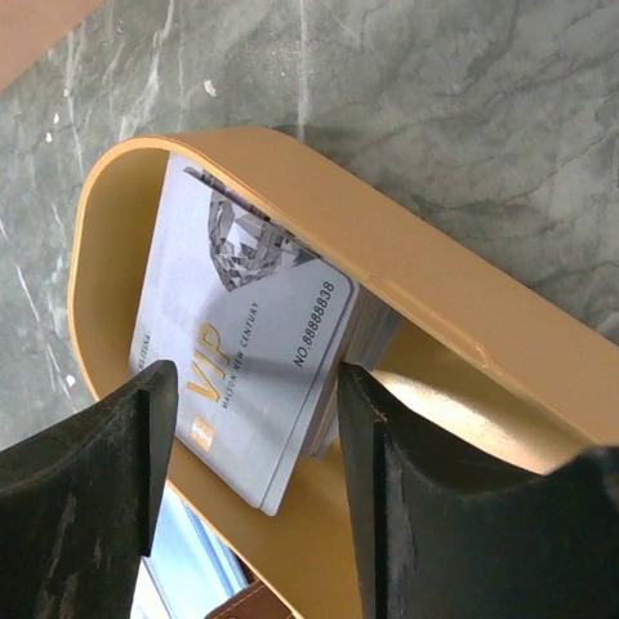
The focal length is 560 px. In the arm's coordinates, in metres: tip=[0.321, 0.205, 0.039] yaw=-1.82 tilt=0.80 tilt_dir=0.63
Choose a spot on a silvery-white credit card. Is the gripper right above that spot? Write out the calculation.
Silvery-white credit card: at (246, 302)
Going straight down, the gripper lands at: (256, 377)
Offset right in the image ≈ 0.000 m
Offset up in the image ≈ 0.023 m
Image right, in the arm's axes = (cos(yaw), sin(yaw)) = (cos(-1.82), sin(-1.82)) = (-0.247, -0.969)
Image up, in the arm's axes = (-sin(yaw), cos(yaw)) = (0.969, -0.247)
Move = offset right * image right + offset up * image up = 0.000 * (-0.247, -0.969) + 0.023 * (0.969, -0.247) = (0.022, -0.006) m
Target = tip + move = (0.321, 0.205) + (0.022, -0.006) = (0.343, 0.199) m
Distance to move = sqrt(0.022^2 + (-0.006)^2) = 0.023 m
Lined up (within 0.02 m)? 0.023 >= 0.02, so no
